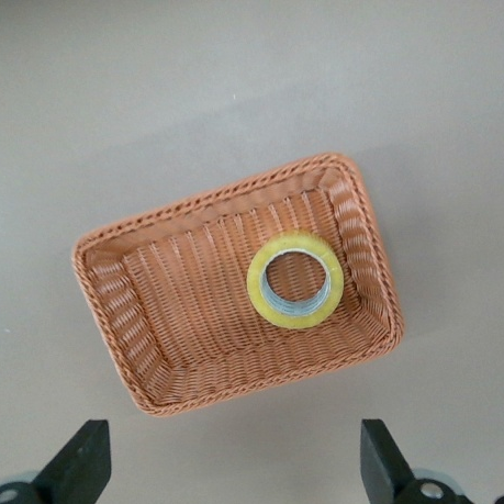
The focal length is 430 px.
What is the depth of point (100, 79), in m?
0.51
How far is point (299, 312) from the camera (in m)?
0.51
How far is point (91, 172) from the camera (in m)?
0.53
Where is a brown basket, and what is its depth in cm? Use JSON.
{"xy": [161, 273], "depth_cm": 54.8}
